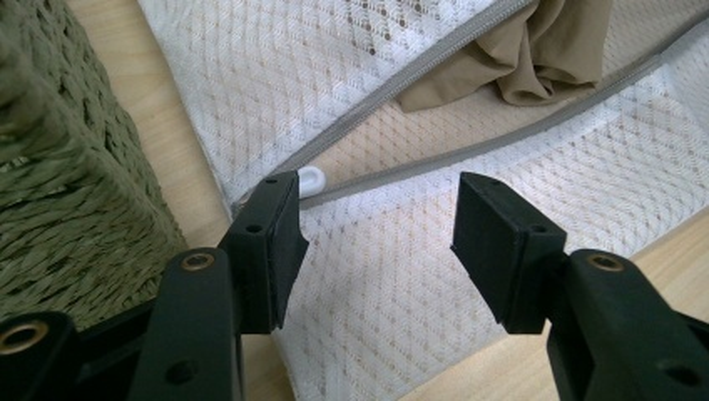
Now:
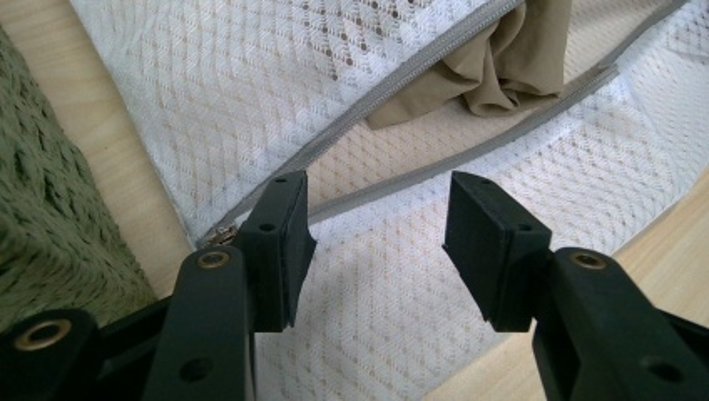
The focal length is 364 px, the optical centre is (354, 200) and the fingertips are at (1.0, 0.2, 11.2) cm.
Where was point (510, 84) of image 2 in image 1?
[546, 71]
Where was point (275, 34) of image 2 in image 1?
[317, 9]
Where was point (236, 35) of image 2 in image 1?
[280, 10]
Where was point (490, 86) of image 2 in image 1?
[525, 72]
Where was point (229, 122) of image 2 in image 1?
[269, 94]
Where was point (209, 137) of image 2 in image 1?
[249, 107]
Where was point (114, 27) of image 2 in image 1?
[166, 4]
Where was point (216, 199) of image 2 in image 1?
[252, 166]
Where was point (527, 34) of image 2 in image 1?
[566, 19]
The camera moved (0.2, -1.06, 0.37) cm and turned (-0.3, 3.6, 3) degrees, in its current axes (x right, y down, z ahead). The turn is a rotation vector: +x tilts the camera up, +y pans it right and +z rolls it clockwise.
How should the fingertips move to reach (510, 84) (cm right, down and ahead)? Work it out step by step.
In image 1: (546, 71)
Lens distortion: small
With the camera's turn undone = (546, 71) rotated by (0.3, -3.6, -3) degrees = (511, 64)
Parallax in y = 64 − 84 = -20 px
Pixels from centre = 64 − 200 = -136 px
Depth = (focal length × move down − pixels from centre × move ahead) ÷ parallax = (364 × (-1.06) − (-136) × 0.37) ÷ (-20) = (-385.84 − (-50.32)) ÷ (-20) = -335.52 ÷ (-20) = 16.8 cm
Right of the camera = (x − centre x) × depth ÷ focal length = (510 − 354) × 16.8 ÷ 364 = 7.2 cm
Down from the camera = (y − centre y) × depth ÷ focal length = (84 − 200) × 16.8 ÷ 364 = -5.4 cm
From the fingertips = (right, down, depth) − fingertips = (7.2, -5.4, 16.8) − (1.0, 0.2, 11.2) = (6.2, -5.6, 5.6) cm
Is that point where the fingertips would close? no
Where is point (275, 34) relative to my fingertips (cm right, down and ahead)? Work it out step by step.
In image 1: (317, 9)
Lens distortion: small
With the camera's turn undone = (317, 9) rotated by (0.3, -3.6, -3) degrees = (283, 8)
Parallax in y = 8 − 34 = -26 px
Pixels from centre = 8 − 200 = -192 px
Depth = (focal length × move down − pixels from centre × move ahead) ÷ parallax = (364 × (-1.06) − (-192) × 0.37) ÷ (-26) = (-385.84 − (-71.04)) ÷ (-26) = -314.8 ÷ (-26) = 12.1 cm
Right of the camera = (x − centre x) × depth ÷ focal length = (275 − 354) × 12.1 ÷ 364 = -2.6 cm
Down from the camera = (y − centre y) × depth ÷ focal length = (34 − 200) × 12.1 ÷ 364 = -5.5 cm
From the fingertips = (right, down, depth) − fingertips = (-2.6, -5.5, 12.1) − (1.0, 0.2, 11.2) = (-3.6, -5.7, 0.9) cm
Is that point where the fingertips would close? no
